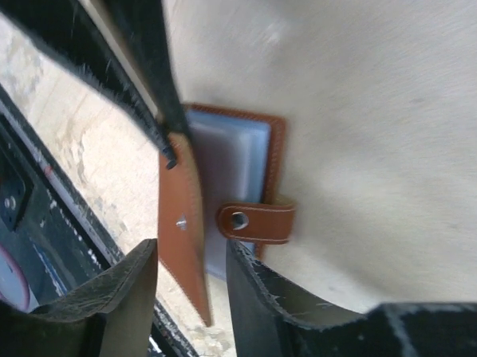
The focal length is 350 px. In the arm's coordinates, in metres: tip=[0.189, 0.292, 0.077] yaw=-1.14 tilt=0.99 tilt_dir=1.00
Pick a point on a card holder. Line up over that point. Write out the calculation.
Card holder: at (222, 203)
Going straight down, the gripper lands at: (266, 230)
Error right in the image ≈ -0.013 m
Error up in the image ≈ 0.017 m
Image right, in the arm's axes = (cos(yaw), sin(yaw)) = (cos(-1.14), sin(-1.14)) = (0.418, -0.909)
Image up, in the arm's axes = (-sin(yaw), cos(yaw)) = (0.909, 0.418)
Move = error right × image right + error up × image up = -0.013 × (0.418, -0.909) + 0.017 × (0.909, 0.418) = (0.010, 0.019) m
New position = tip + move = (0.189, 0.292) + (0.010, 0.019) = (0.199, 0.311) m
Distance to move = √(0.010² + 0.019²) = 0.021 m
Already lined up (within 0.02 m)? 0.021 ≥ 0.02, so no
